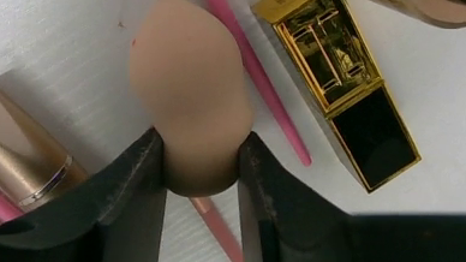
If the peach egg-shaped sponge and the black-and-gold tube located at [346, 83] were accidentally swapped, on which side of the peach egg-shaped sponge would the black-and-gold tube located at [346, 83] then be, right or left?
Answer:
left
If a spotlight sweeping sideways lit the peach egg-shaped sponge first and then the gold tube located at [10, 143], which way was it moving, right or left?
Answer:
left
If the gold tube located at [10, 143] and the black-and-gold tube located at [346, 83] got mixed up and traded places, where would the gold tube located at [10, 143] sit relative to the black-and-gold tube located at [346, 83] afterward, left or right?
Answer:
right
